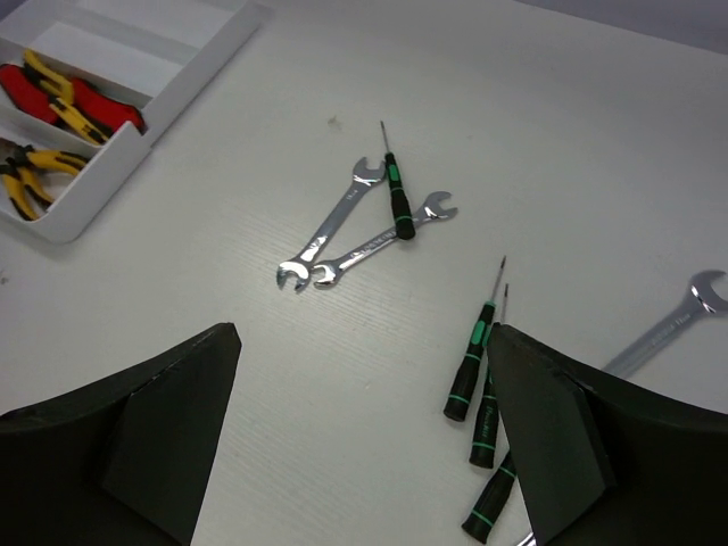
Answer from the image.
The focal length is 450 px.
### If the long silver wrench located at column 701, row 302 tows the large silver wrench located at column 365, row 179 behind it, which way is the pair heading in the image, right or left?
right

### Seen from the camera, in which direction would pushing the large silver wrench located at column 365, row 179 sideways first bring it nearer to the long silver wrench located at column 701, row 302: left or right?
right

